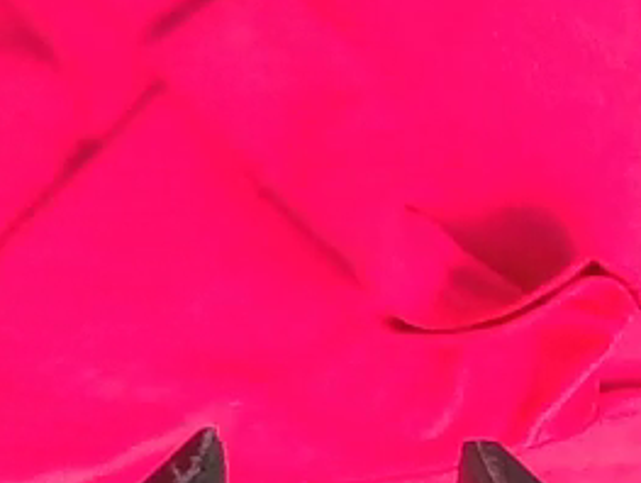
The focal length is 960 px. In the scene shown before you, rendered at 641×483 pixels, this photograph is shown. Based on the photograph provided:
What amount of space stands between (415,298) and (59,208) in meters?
0.09

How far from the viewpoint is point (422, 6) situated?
24.8 centimetres

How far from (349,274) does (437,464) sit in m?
0.07

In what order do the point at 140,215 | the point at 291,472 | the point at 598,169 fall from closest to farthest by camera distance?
the point at 140,215 → the point at 291,472 → the point at 598,169

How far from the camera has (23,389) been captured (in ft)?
0.73

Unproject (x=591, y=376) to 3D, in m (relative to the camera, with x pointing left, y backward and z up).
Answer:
(-0.085, -0.296, -0.043)

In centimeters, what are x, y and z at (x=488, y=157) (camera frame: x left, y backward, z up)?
(-4.7, -26.7, 2.3)

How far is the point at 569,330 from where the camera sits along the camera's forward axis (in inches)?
11.22

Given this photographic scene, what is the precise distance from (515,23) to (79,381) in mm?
146

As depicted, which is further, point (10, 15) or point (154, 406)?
point (154, 406)

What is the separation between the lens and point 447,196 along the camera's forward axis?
0.866 feet

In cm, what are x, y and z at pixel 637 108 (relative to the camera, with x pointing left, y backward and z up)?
(-9.5, -28.6, 3.9)

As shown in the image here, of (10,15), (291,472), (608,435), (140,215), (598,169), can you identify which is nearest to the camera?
(10,15)

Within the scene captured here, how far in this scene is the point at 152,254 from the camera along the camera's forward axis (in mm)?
230

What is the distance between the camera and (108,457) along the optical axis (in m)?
0.23

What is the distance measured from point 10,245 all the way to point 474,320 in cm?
11.9

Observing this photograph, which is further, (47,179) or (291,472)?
(291,472)

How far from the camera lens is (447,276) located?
260 mm

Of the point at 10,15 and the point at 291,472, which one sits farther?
the point at 291,472

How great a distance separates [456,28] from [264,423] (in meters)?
0.12

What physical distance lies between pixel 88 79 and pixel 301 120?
0.168ft

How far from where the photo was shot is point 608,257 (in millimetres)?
296

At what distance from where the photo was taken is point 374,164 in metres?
0.25
